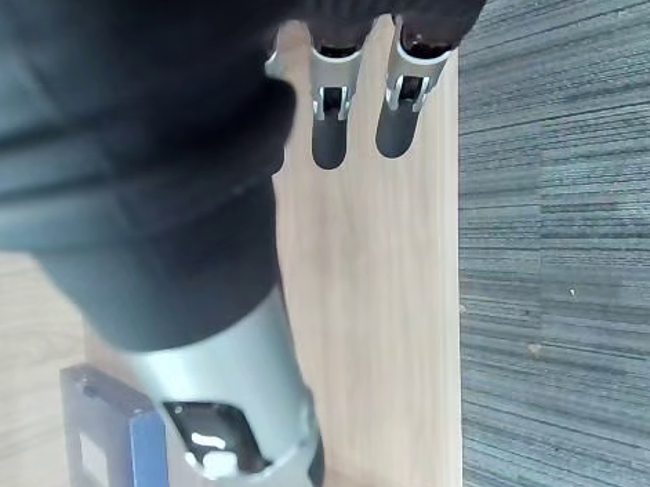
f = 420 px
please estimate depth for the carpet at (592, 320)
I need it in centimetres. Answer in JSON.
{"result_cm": 59.3}

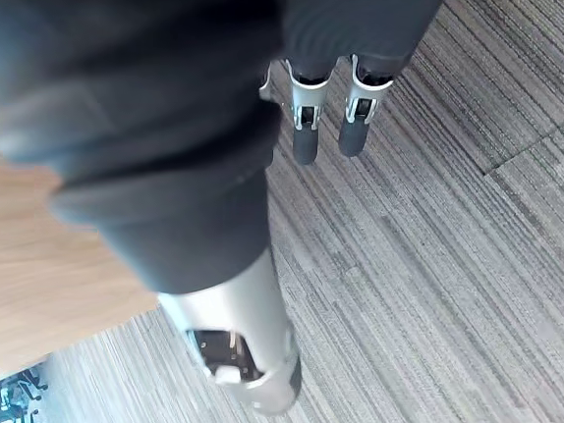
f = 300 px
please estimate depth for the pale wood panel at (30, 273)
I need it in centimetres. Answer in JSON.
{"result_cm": 60.3}

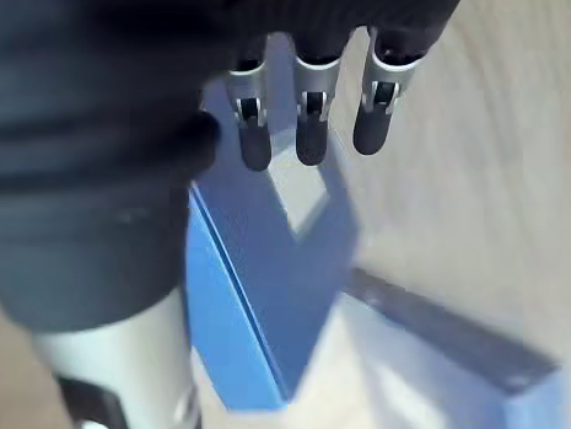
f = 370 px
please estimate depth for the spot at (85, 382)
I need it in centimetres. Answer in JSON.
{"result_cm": 8.4}

